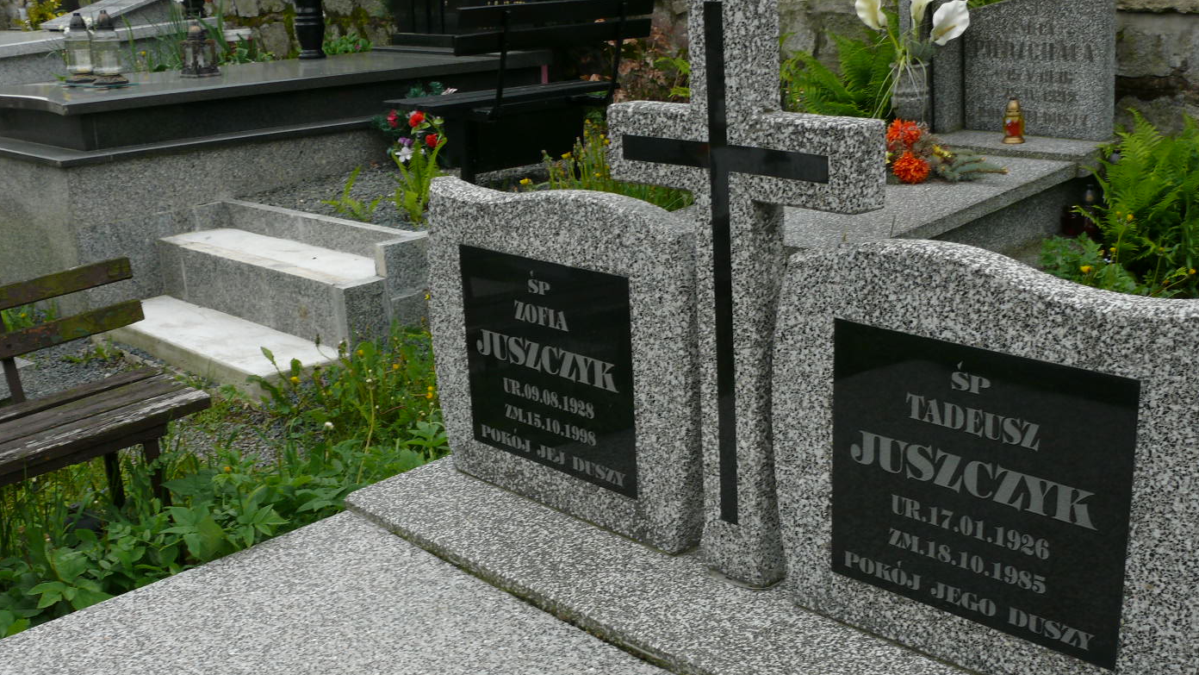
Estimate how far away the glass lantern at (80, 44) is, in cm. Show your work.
Edge pixels: (77, 12), (77, 86)
Real size ≈ 28.9 cm
Size in pixels = 86 - 12 = 74 px
Focal length ≈ 1390 px
Depth = focal length * real size / size in pixels = 1390 * 28.9 / 74 = 542.9 cm
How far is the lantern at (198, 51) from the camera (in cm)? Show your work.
Edge pixels: (199, 20), (199, 77)
Real size ≈ 22.7 cm
Size in pixels = 77 - 20 = 57 px
Depth = focal length * real size / size in pixels = 1390 * 22.7 / 57 = 553.6 cm
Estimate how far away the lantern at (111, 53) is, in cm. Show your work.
Edge pixels: (105, 10), (108, 87)
Real size ≈ 33.1 cm
Size in pixels = sqrt((108 - 105)^2 + (87 - 10)^2) = 77 px
Depth = focal length * real size / size in pixels = 1390 * 33.1 / 77 = 597.5 cm
